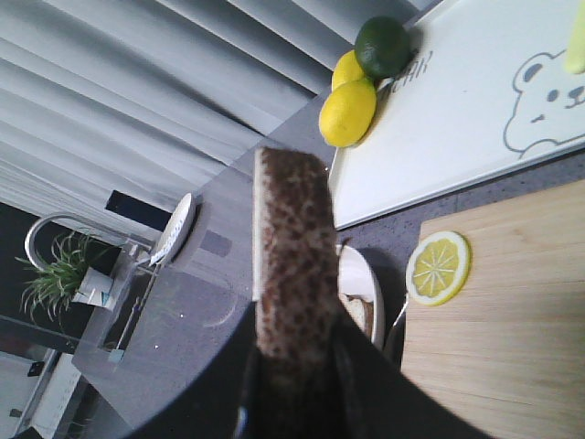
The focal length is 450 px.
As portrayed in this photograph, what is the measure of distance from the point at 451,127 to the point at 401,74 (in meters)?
0.157

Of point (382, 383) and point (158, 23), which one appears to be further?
point (158, 23)

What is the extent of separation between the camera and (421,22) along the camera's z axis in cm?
55.8

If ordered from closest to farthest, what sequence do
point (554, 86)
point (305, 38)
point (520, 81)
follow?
point (554, 86) → point (520, 81) → point (305, 38)

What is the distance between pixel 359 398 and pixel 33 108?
4.242ft

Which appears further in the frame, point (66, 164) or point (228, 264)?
point (66, 164)

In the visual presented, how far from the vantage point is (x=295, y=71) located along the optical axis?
0.781m

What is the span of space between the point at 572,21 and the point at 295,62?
0.488 m

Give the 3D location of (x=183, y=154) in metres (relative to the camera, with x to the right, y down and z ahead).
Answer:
(-0.271, -0.139, 1.146)

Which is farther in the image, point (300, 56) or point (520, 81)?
point (300, 56)

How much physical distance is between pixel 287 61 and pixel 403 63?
28.4cm

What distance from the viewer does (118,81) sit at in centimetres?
91.6

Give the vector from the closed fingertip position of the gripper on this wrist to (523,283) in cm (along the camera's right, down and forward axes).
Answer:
(13.7, 1.3, 15.5)

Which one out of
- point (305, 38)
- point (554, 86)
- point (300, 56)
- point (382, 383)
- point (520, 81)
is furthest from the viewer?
point (300, 56)

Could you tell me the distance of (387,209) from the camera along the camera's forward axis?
0.430m

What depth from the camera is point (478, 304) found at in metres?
0.292

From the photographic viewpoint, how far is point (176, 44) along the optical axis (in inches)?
30.91

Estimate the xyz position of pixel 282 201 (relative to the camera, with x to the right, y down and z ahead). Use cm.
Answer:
(-0.1, -0.2, 9.4)

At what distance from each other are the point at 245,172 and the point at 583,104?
724 mm

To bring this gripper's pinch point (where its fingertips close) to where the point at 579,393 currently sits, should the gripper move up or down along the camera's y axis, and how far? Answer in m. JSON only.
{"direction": "down", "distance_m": 0.057}

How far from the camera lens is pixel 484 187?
0.355 meters

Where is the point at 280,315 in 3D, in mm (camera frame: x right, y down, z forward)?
(-2, 20, 86)

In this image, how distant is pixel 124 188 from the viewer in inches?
57.20

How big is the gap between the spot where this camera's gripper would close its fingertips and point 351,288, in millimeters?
298

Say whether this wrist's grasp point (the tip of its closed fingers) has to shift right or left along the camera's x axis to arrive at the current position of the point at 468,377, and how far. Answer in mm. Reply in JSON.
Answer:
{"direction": "right", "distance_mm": 105}

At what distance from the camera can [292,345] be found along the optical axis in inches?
3.33

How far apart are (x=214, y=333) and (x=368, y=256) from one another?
35.5cm
